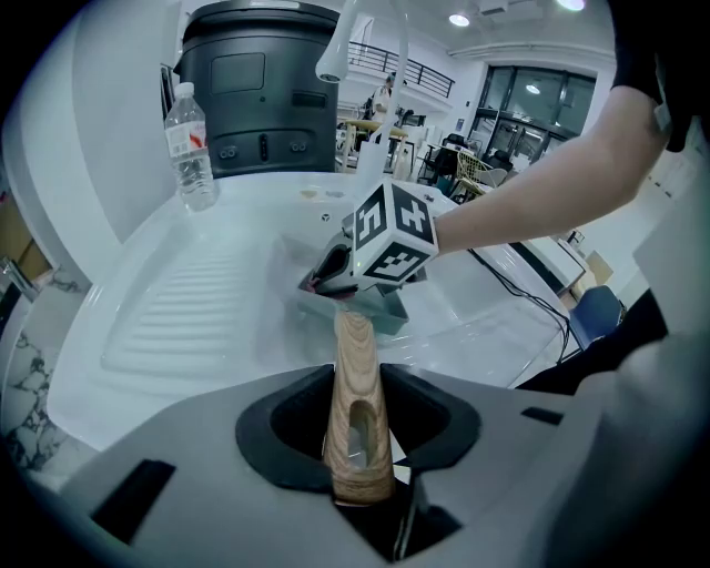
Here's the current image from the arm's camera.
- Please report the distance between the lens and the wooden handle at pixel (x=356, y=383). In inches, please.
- It's 3.4 in away.
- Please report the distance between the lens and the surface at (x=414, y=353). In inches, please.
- It's 9.6 in away.
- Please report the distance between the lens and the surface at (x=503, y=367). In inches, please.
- It's 6.7 in away.
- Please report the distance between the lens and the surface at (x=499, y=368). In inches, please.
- It's 6.7 in away.
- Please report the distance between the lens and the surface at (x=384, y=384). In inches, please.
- It's 3.5 in away.
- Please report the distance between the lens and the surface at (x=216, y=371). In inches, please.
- It's 4.0 in away.
